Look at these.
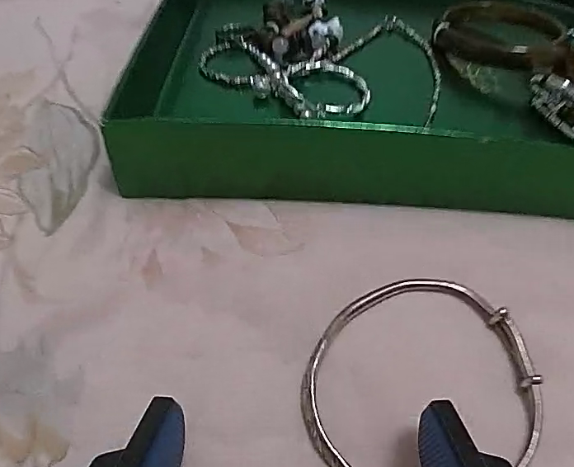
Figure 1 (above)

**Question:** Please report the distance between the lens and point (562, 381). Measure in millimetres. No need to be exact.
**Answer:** 132

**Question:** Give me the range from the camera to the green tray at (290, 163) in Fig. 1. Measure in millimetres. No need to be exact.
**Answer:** 162

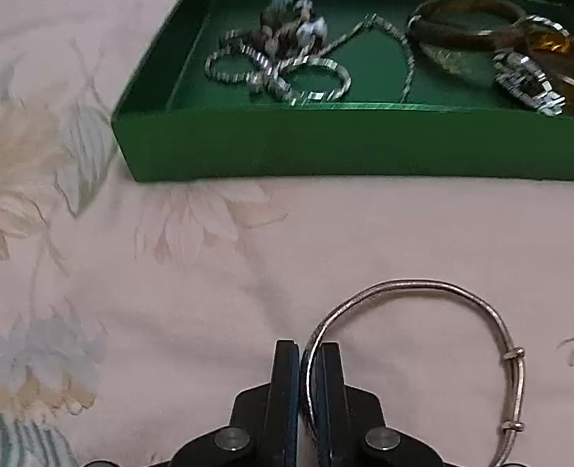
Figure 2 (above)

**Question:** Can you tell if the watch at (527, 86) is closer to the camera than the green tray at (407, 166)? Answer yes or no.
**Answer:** no

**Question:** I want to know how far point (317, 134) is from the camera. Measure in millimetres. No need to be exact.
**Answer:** 151

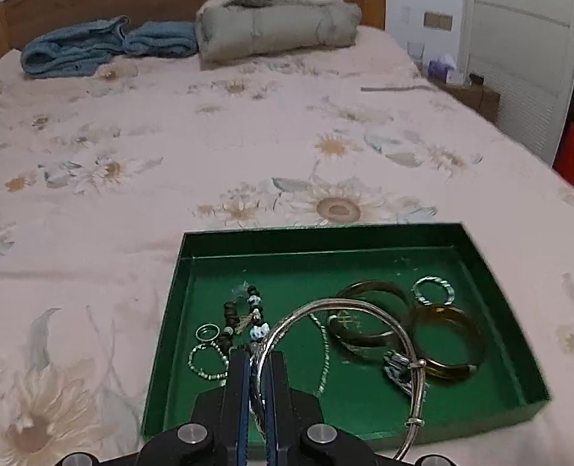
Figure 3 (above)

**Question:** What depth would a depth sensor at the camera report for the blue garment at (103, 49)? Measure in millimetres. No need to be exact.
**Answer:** 1078

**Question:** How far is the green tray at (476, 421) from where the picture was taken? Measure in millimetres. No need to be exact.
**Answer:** 204

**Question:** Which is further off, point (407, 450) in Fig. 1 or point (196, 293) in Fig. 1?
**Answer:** point (196, 293) in Fig. 1

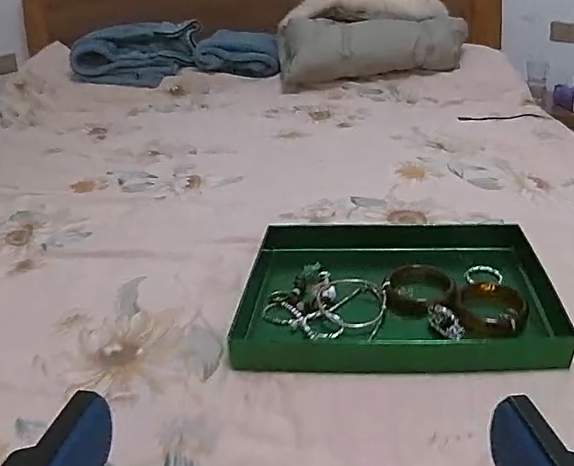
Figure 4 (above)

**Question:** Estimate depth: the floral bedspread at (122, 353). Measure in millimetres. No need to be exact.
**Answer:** 448

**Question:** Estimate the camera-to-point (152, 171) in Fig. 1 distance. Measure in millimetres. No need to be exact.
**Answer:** 163

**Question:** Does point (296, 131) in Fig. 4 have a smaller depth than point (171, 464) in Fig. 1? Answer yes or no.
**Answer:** no

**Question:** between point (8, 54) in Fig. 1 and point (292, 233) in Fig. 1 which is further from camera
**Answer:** point (8, 54) in Fig. 1

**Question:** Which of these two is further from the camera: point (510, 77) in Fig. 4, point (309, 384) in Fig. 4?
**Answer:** point (510, 77) in Fig. 4

